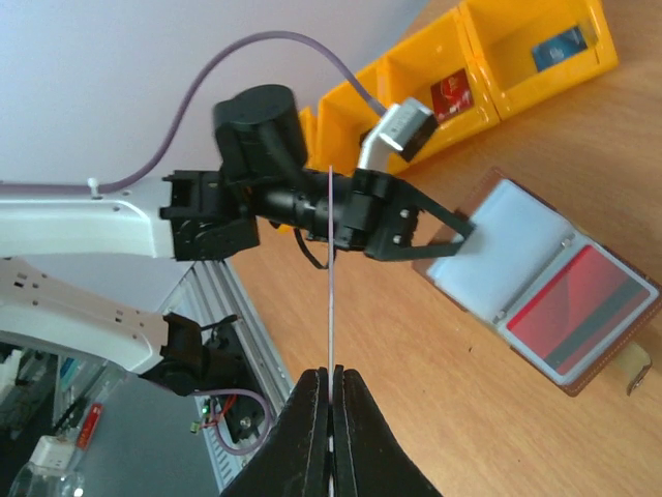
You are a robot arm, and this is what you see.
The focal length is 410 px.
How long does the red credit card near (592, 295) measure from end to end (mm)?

80

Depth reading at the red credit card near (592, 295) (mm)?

269

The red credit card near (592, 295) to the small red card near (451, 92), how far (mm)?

395

